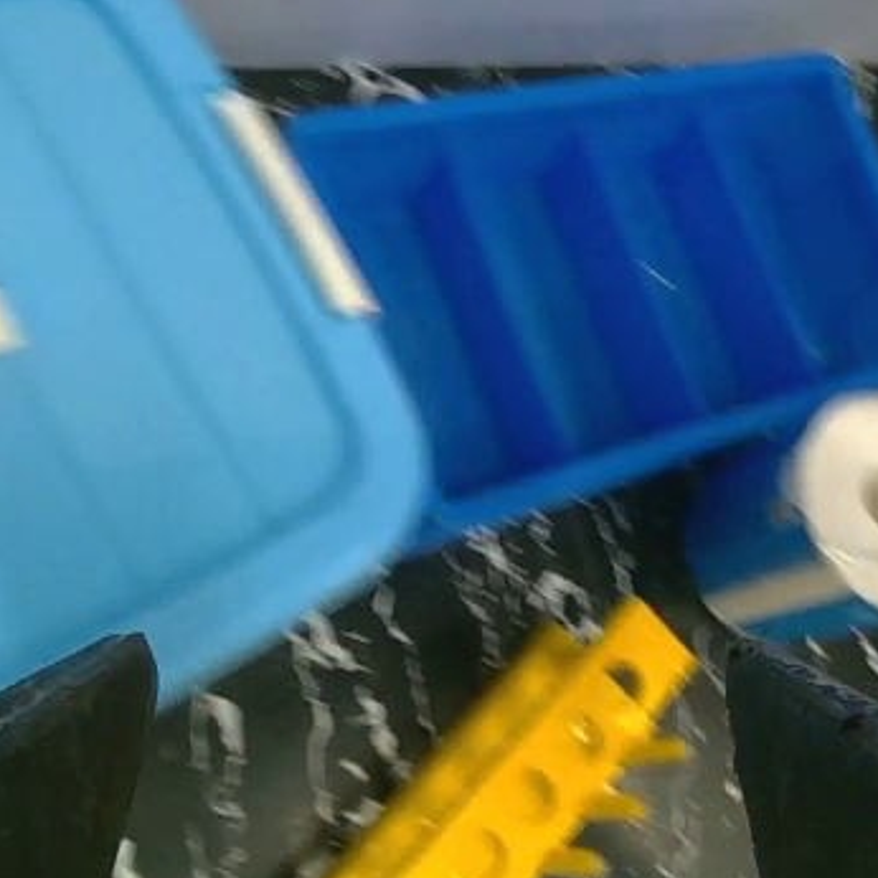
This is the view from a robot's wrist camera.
> Along the approach axis only, how far from the fingertips to the blue lid at (x=11, y=376)? Give it in inches.
5.1 in
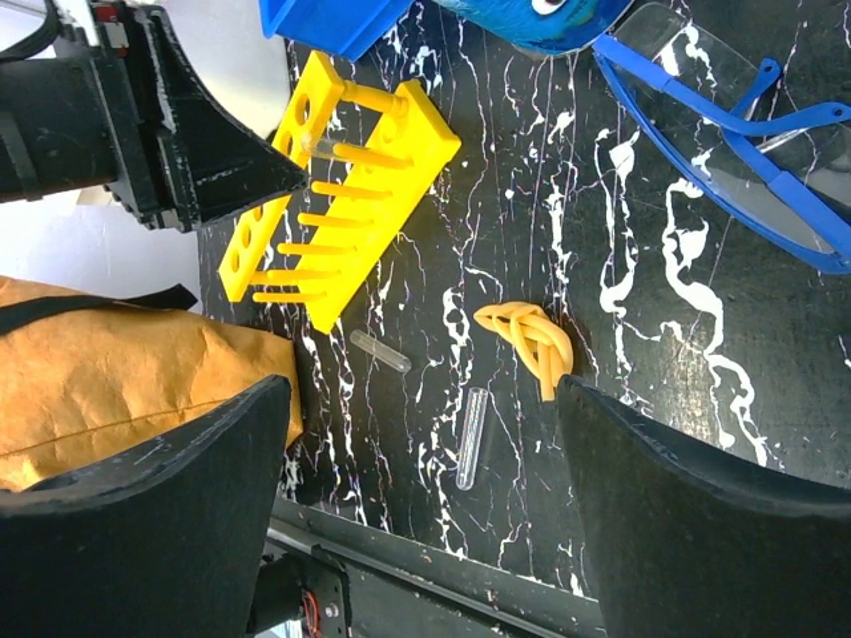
> Along the approach axis only, how far from the fingertips to the yellow rack at (x=412, y=142)? Give it in inches.
10.9 in
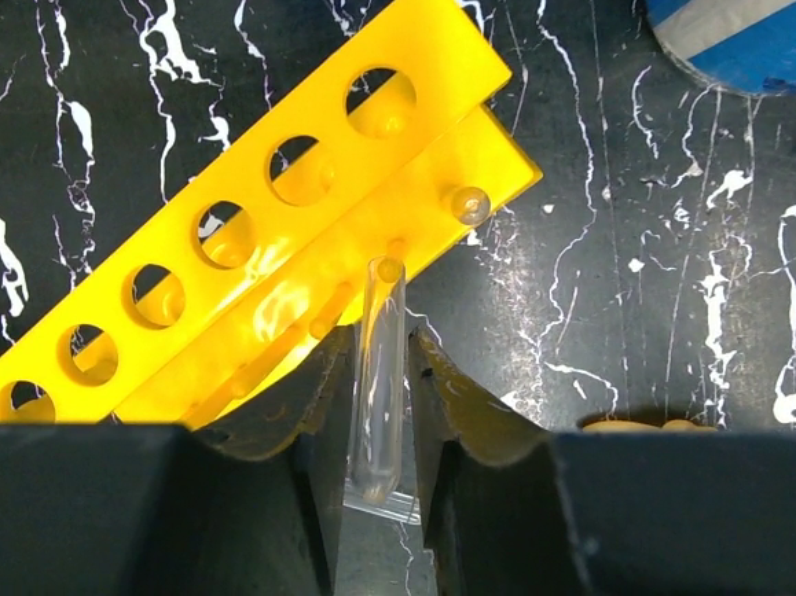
> Along the approach axis only, how far from the fingertips to the blue-wrapped paper roll at (x=734, y=2)? Give it in inches.
4.1 in
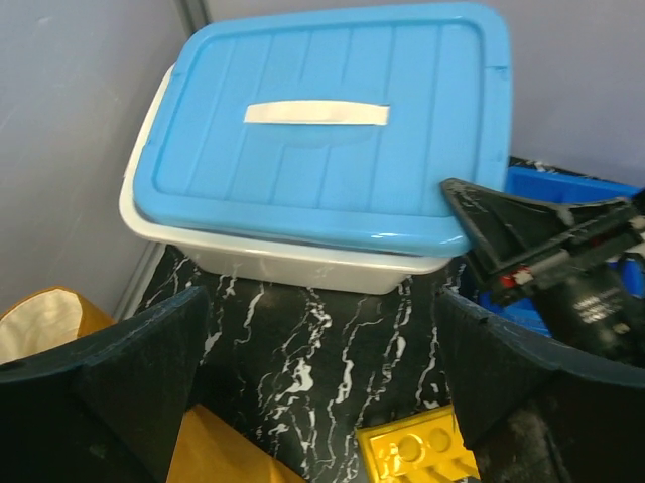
> Along the approach axis only, how far from the fingertips to the blue lid at (x=283, y=173)? Give it in inches.
7.6 in
